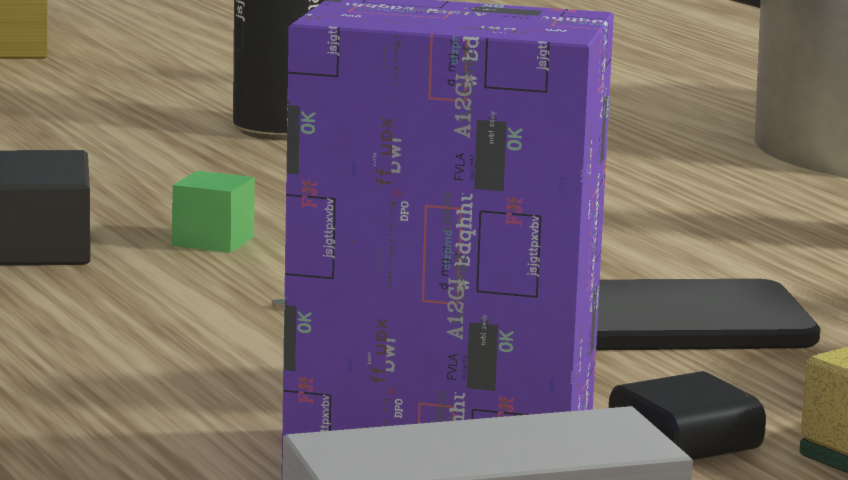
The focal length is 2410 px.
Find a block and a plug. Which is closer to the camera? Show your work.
Block: at (213, 211), depth ~ 109.8 cm
Plug: at (697, 412), depth ~ 85.9 cm
Comparison: 85.9 < 109.8
Answer: plug
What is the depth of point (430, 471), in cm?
68.3
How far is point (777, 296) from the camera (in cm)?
103.4
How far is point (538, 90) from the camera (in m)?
0.772
